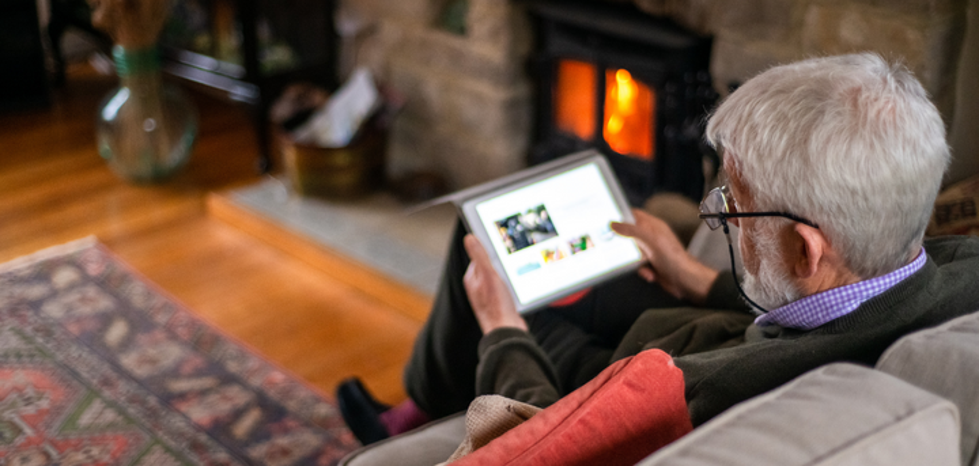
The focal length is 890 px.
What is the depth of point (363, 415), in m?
1.75
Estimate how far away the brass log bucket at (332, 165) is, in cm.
277.1
